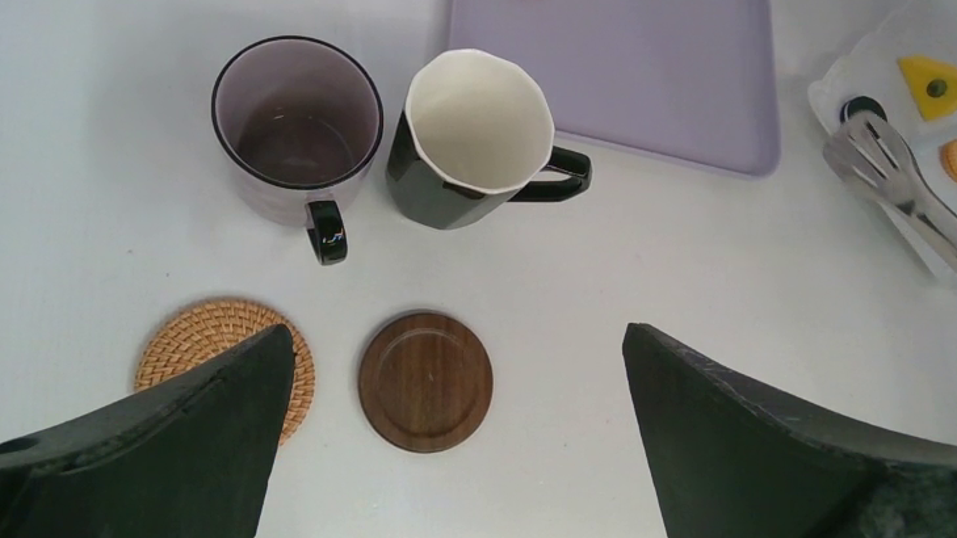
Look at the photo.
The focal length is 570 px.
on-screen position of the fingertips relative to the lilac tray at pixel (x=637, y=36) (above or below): below
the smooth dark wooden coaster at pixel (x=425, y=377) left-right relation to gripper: left
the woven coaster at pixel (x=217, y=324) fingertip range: 243 mm
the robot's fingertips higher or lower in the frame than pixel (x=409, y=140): lower
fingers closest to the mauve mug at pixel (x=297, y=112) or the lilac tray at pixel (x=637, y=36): the mauve mug
